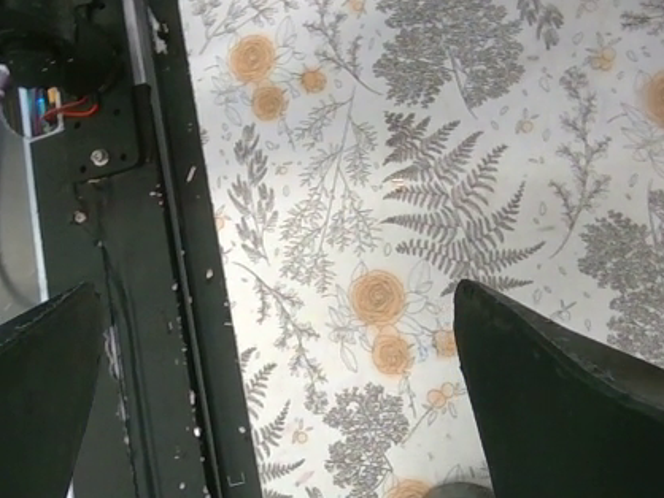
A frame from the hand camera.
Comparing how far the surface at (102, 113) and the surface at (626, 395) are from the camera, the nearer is the surface at (626, 395).
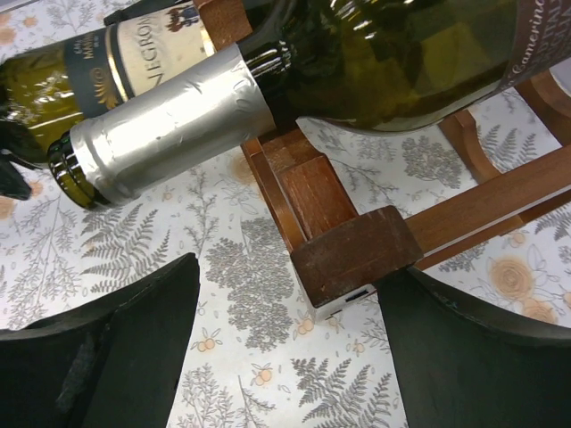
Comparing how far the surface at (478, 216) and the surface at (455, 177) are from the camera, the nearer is the surface at (478, 216).
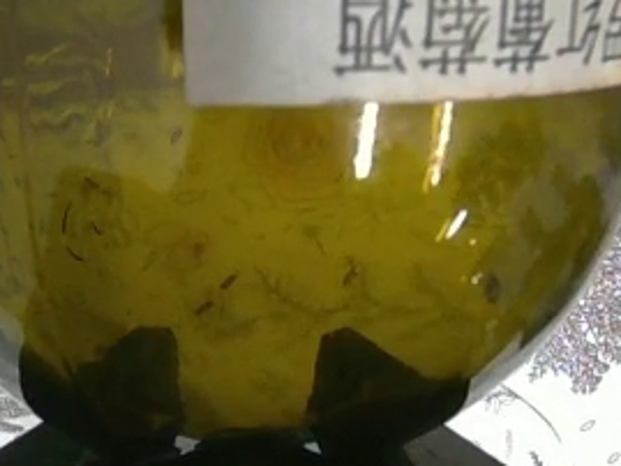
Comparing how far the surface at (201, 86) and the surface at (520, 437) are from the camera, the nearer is the surface at (201, 86).
